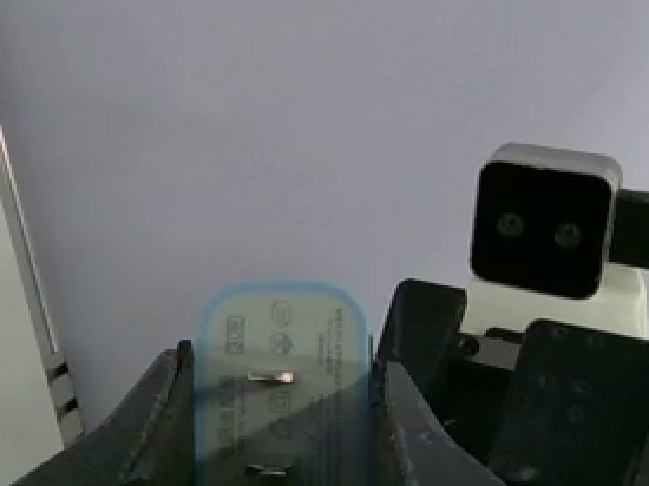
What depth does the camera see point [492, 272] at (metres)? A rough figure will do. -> 0.30 m.
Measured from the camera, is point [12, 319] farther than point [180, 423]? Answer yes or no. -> Yes.
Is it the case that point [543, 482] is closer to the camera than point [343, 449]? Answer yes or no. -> No.
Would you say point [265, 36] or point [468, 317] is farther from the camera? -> Point [265, 36].
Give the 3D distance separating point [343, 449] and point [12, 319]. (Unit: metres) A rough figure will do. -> 0.56 m.
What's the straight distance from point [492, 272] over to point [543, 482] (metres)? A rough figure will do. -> 0.08 m.
